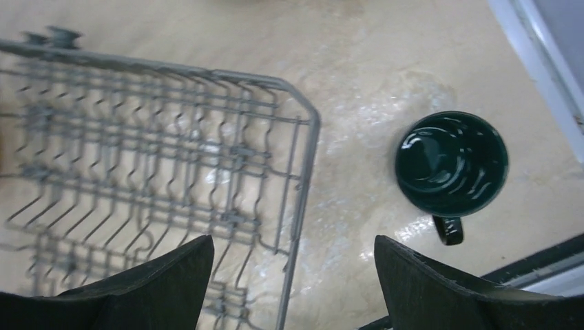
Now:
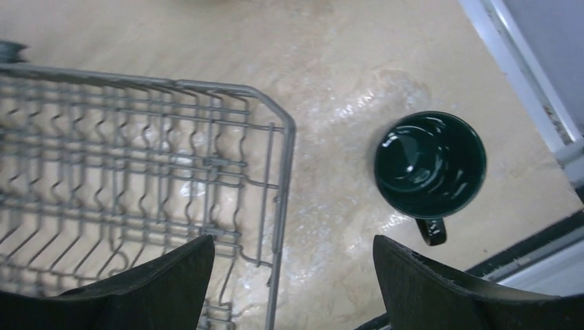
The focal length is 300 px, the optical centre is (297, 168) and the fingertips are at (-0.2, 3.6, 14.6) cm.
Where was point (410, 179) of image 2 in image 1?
[431, 180]
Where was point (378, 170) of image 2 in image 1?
[399, 169]
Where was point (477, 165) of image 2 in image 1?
[498, 164]
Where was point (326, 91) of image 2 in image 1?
[352, 90]
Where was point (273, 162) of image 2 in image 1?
[296, 155]
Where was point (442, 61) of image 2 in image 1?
[470, 65]
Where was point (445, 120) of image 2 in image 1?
[467, 121]
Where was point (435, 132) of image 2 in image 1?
[457, 134]
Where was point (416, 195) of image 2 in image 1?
[437, 195]
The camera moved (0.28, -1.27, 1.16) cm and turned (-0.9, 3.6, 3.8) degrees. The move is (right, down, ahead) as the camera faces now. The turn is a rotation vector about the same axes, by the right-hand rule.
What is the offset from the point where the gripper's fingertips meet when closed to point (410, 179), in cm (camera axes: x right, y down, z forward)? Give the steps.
In image 1: (431, 180)
Lens distortion: small
With the camera's turn undone = (431, 180) rotated by (0.9, -3.6, -3.8) degrees = (409, 167)
Disparity in y = 167 − 179 = -12 px
Pixels from centre = 167 − 168 = -1 px
Depth = (focal length × move down − pixels from centre × move ahead) / disparity = (300 × (-1.27) − (-1) × 1.16) / (-12) = (-381 − (-1.16)) / (-12) = -379.84 / (-12) = 31.7 cm
Right of the camera ≈ 12.1 cm
Down from the camera ≈ 1.1 cm
From the fingertips = (right, down, depth) − fingertips = (12.1, 1.1, 31.7) − (-0.2, 3.6, 14.6) = (12.3, -2.5, 17.1) cm
Between the fingers? no
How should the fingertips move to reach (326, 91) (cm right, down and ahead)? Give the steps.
In image 1: (352, 90)
Lens distortion: small
With the camera's turn undone = (352, 90) rotated by (0.9, -3.6, -3.8) degrees = (328, 83)
Disparity in y = 83 − 91 = -8 px, too small to triangulate
Depth ≈ 32.5 cm
Right of the camera = (x − centre x) × depth / focal length = (326 − 297) × 32.5 / 300 = 3.1 cm
Down from the camera = (y − centre y) × depth / focal length = (91 − 168) × 32.5 / 300 = -8.3 cm
From the fingertips = (right, down, depth) − fingertips = (3.1, -8.3, 32.5) − (-0.2, 3.6, 14.6) = (3.3, -11.9, 17.9) cm
Between the fingers? no
